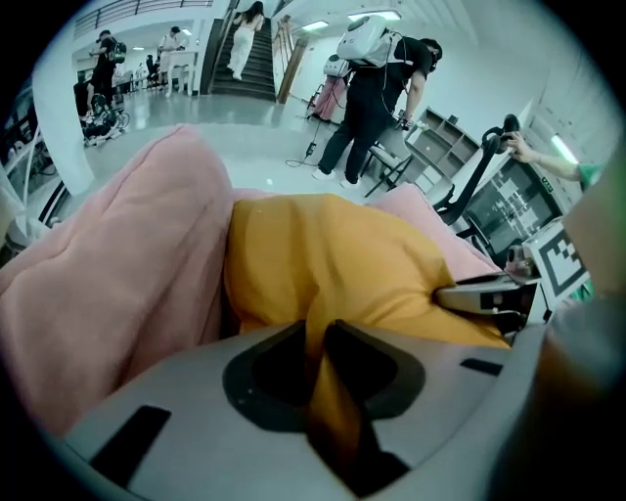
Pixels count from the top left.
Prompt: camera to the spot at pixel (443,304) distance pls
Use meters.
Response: 0.136 meters.

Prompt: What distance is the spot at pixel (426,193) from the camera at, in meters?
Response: 1.381 meters.

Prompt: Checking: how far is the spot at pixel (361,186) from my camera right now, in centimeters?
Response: 165.4 centimeters.

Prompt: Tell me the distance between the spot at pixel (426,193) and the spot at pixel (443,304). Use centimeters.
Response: 180.8 centimeters.

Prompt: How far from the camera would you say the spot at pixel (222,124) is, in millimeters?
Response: 841 millimeters.

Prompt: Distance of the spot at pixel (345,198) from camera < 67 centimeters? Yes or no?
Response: No.

